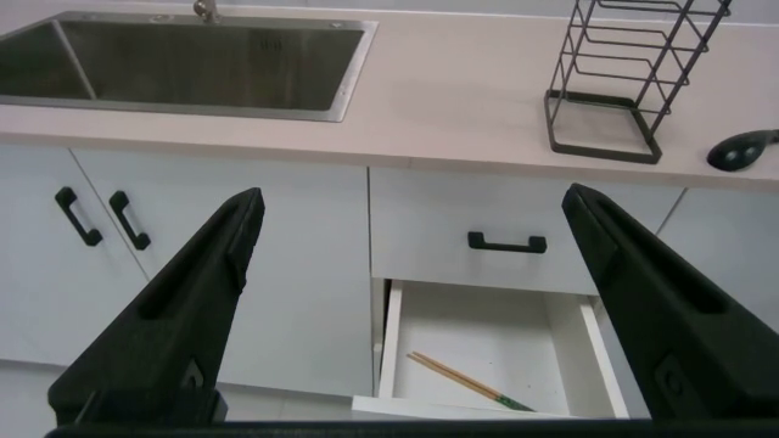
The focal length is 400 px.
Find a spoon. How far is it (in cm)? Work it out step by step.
Location: (743, 150)
Endpoints: (738, 134), (749, 166)
Span in pixels = sqrt((749 - 738)**2 + (166 - 134)**2) = 34 px
True span ~ 3.8 cm
Depth = focal length * true span / span in pixels = 400 * 3.8 / 34 = 44.7 cm
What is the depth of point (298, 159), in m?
0.46
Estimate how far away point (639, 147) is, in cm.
46.1
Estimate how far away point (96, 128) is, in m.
0.49
